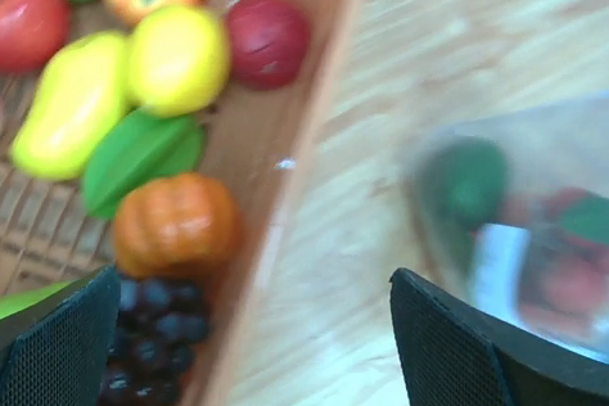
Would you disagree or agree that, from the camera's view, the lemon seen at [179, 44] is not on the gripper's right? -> Agree
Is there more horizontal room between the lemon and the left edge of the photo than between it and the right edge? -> No
